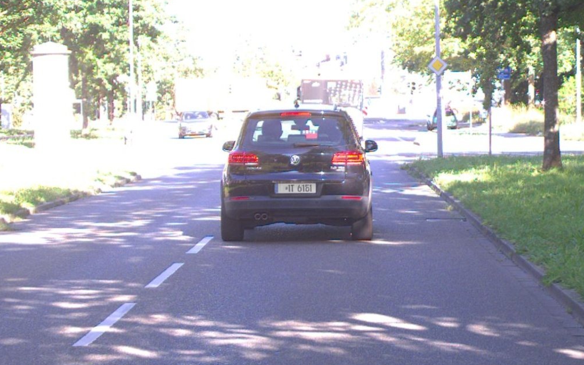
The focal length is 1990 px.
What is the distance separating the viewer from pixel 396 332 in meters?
13.9

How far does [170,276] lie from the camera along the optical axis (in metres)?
18.7

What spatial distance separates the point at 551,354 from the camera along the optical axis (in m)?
12.6

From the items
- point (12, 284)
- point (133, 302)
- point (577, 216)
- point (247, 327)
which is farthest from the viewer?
point (577, 216)

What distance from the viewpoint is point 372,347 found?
12981 mm

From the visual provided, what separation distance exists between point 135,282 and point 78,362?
588 cm

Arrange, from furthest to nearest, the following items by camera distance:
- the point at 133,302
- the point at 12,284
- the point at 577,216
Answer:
1. the point at 577,216
2. the point at 12,284
3. the point at 133,302

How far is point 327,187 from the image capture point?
2302 cm

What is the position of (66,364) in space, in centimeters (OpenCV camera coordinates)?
(-137, 110, 1215)

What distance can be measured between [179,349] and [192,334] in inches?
34.4

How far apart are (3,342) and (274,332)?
1845 mm

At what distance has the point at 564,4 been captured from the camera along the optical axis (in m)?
40.6

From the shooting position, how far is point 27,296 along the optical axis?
16965mm

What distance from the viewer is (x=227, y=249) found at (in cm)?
2226

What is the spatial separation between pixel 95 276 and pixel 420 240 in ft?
19.7

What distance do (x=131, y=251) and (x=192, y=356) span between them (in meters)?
10.1

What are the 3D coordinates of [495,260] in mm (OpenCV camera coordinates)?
(2120, 807, 20664)

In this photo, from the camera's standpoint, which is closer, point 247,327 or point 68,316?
point 247,327

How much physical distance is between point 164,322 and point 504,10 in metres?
27.3

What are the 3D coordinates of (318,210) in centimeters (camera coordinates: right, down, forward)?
(31, 32, 2296)

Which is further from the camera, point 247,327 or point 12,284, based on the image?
point 12,284

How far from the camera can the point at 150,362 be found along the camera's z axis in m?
12.3

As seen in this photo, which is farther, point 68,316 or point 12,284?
point 12,284
